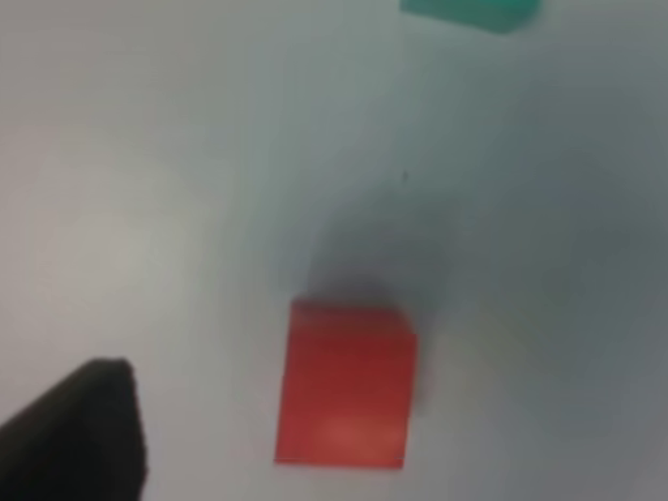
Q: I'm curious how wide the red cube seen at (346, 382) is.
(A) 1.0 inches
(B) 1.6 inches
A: (B)
